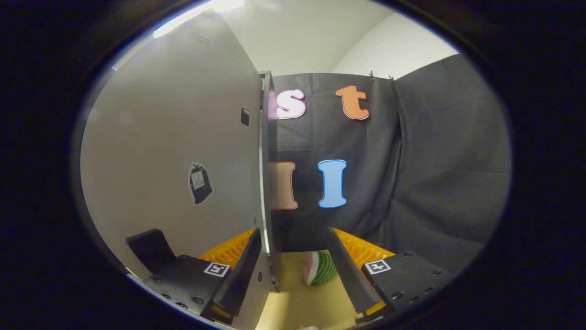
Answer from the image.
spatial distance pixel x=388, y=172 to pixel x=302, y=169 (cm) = 52
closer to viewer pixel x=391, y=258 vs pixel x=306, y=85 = pixel x=391, y=258
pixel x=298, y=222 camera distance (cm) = 87
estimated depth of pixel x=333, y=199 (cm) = 83
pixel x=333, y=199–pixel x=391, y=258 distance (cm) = 79
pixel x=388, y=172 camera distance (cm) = 77
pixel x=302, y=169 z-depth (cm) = 84
